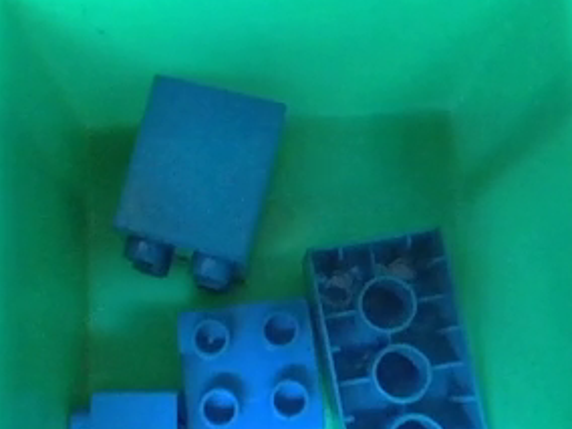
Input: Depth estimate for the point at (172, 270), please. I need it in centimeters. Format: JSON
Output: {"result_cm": 20.5}
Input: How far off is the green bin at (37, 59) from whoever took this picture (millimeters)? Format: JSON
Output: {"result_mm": 163}
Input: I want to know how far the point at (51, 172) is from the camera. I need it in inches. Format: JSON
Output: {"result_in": 6.6}
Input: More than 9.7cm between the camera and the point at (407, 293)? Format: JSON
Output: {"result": true}
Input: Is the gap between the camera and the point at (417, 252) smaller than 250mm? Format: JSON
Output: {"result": true}
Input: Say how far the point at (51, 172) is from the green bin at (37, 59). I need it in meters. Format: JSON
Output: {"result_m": 0.024}
